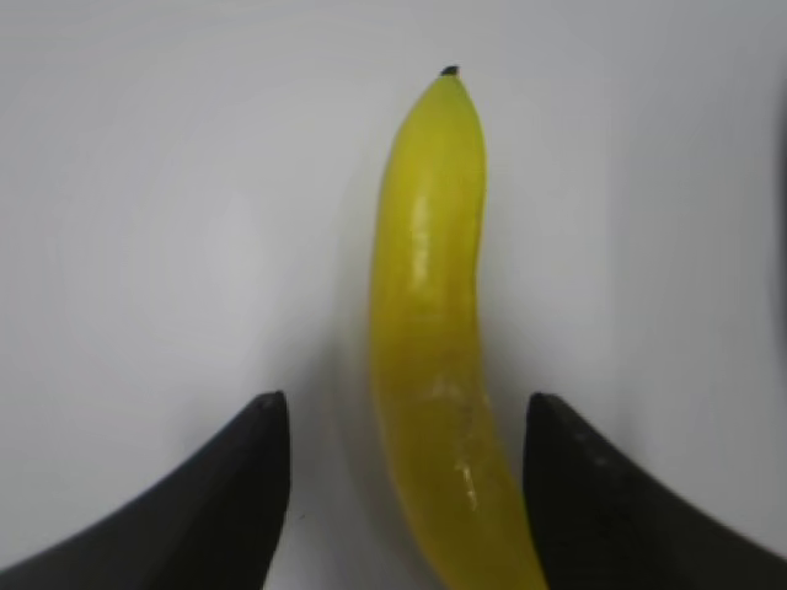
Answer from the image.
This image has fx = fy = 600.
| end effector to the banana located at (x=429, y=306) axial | 32mm |
